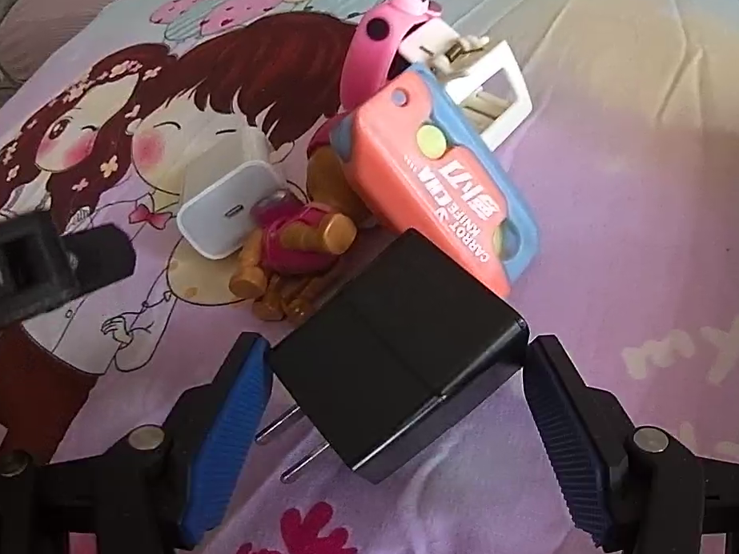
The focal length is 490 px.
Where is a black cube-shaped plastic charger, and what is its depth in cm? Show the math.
Position in the image: (407, 349)
Opposite edges: (317, 429), (480, 283)
Apparent span = √((480 - 317)² + (429 - 283)²) = 219 px
Physical span ≈ 4.9 cm
Depth = focal length × physical span / apparent span = 490 × 4.9 / 219 = 11.0 cm
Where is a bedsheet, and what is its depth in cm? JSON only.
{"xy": [652, 162], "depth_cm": 16.6}
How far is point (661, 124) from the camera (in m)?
0.175
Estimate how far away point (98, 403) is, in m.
0.155
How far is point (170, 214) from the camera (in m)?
0.213
